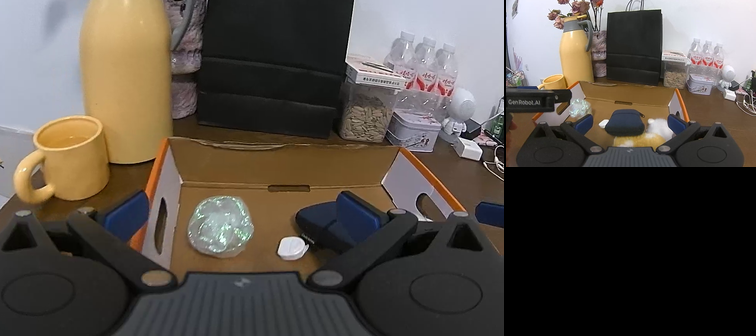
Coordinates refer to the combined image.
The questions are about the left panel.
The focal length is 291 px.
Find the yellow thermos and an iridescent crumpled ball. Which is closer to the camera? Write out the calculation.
Yellow thermos: at (126, 61), depth ≈ 34.5 cm
Iridescent crumpled ball: at (221, 226), depth ≈ 24.7 cm
Depths: 24.7 < 34.5
Answer: iridescent crumpled ball
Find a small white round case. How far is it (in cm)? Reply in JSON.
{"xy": [292, 248], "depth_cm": 27.2}
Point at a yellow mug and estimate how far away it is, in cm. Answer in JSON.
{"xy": [67, 159], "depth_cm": 28.7}
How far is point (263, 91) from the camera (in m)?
0.518
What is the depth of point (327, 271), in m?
0.063
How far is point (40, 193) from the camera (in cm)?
28.1
